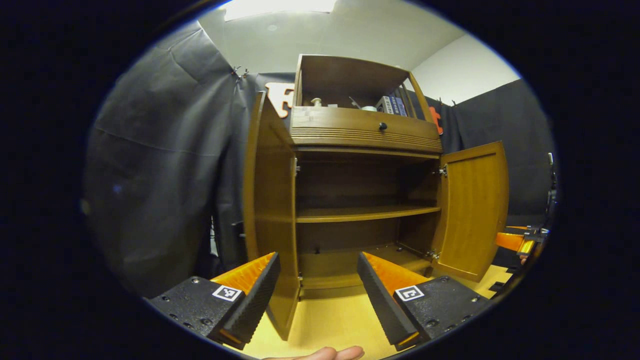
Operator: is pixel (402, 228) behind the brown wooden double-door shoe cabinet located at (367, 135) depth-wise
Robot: yes
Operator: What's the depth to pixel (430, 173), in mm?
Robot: It's roughly 523 millimeters from the lens.
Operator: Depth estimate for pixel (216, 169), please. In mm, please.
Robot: I'd say 575 millimeters.
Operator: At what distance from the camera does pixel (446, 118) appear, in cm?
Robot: Approximately 88.2 centimeters.
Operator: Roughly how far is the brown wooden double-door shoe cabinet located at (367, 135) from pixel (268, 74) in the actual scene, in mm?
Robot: About 885 millimeters.
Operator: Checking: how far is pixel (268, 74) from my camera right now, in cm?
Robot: Looks like 78.8 centimeters.
